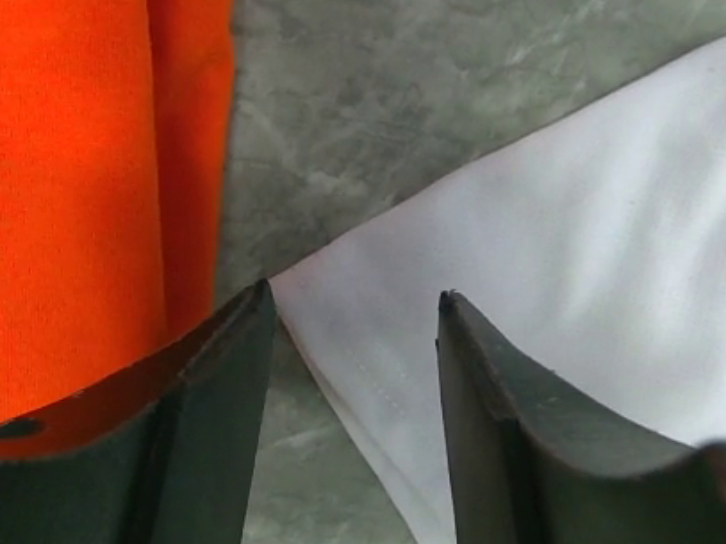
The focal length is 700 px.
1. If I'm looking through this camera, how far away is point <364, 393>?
Depth: 178 mm.
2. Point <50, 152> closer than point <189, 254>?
Yes
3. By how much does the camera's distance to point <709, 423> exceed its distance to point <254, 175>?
My estimate is 47 mm.
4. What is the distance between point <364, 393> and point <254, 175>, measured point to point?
~62 mm
